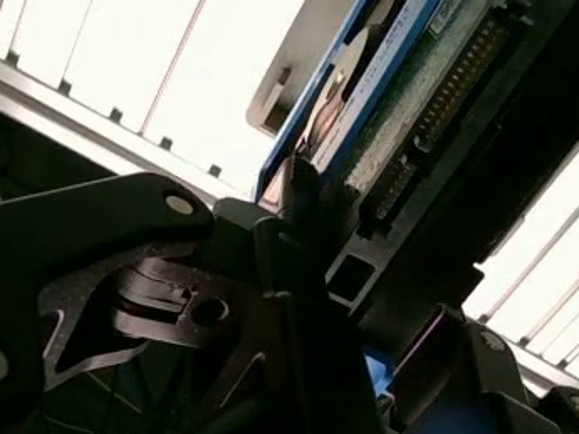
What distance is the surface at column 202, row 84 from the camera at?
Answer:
47.1 centimetres.
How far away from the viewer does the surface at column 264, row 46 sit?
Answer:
45.6 centimetres.
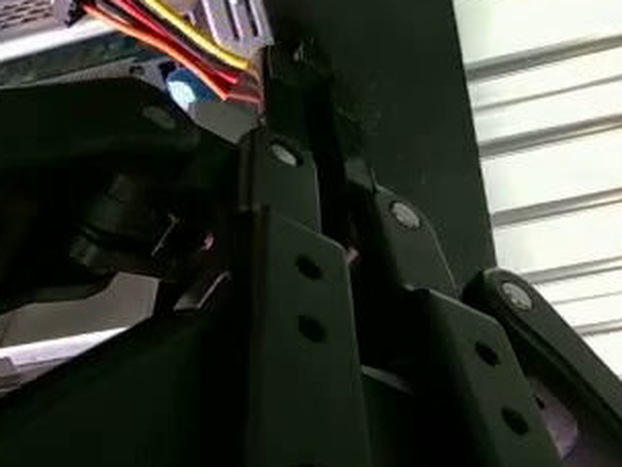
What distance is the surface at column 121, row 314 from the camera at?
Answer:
22.3 centimetres.
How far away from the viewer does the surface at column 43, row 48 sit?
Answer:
19.3 centimetres.
